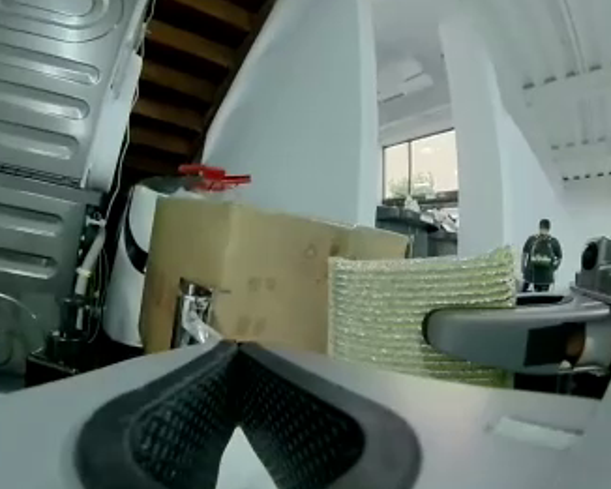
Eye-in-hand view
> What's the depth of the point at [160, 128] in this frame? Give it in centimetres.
181.1 cm
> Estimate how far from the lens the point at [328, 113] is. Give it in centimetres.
109.1 cm
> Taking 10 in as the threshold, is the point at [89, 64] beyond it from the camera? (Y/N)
Y
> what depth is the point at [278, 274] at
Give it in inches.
19.3 in
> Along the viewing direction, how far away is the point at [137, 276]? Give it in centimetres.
108.0 cm
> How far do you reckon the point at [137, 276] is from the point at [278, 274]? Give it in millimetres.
894 mm
